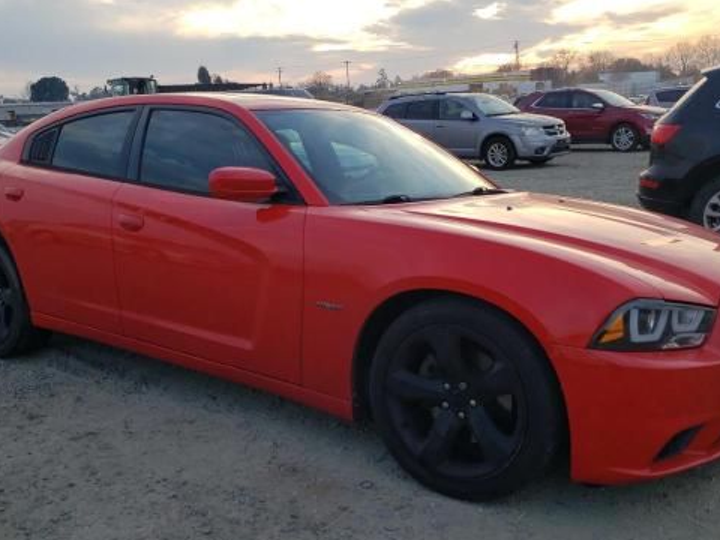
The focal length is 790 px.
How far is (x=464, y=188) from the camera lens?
3.95 metres

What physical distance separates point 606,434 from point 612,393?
15cm

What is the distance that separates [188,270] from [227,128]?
0.70 metres

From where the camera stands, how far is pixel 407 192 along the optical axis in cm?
365

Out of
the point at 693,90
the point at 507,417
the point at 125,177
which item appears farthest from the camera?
the point at 693,90

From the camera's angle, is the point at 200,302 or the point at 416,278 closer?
the point at 416,278

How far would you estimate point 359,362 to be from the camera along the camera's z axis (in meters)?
3.13

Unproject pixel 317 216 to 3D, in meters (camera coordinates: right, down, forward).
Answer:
(-0.17, -0.22, 3.22)

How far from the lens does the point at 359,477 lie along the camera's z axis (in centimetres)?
313

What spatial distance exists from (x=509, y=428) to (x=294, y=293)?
101 centimetres

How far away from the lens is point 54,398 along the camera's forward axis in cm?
405

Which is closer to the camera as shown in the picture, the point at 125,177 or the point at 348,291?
the point at 348,291

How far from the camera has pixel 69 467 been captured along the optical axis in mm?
3267

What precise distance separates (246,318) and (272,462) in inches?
24.3

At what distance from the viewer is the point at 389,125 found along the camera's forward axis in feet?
14.1

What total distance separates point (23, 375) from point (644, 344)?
133 inches

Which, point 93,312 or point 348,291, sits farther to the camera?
point 93,312

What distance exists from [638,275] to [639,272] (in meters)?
0.04

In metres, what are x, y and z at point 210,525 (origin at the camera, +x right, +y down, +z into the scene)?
(-0.53, 0.91, 2.79)

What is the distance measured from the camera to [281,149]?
3.49 metres

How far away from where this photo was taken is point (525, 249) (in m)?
2.78

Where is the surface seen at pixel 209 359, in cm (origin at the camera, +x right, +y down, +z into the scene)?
(-69, 41, 358)

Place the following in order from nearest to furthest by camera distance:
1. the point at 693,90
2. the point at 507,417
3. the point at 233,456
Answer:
the point at 507,417 < the point at 233,456 < the point at 693,90
